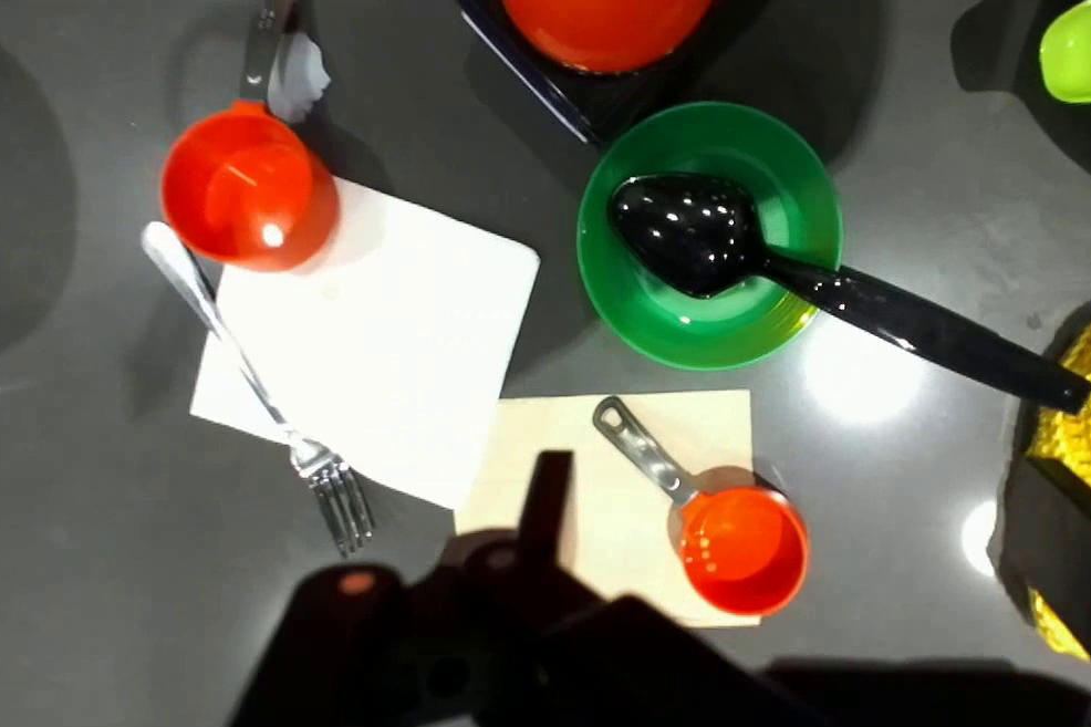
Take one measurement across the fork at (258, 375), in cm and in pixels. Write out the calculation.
Real size ~ 20.2 cm
Edges: (159, 222), (366, 542)
Apparent size = sqrt((366 - 159)**2 + (542 - 222)**2) = 381 px
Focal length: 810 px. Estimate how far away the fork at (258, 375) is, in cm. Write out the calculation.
Depth = focal length * real size / apparent size = 810 * 20.2 / 381 = 42.9 cm
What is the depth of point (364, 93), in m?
0.415
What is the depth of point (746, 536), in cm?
43.7
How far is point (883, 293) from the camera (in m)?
0.356
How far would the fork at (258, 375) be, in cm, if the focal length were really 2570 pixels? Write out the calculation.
Depth = focal length * real size / apparent size = 2570 * 20.2 / 381 = 136.3 cm
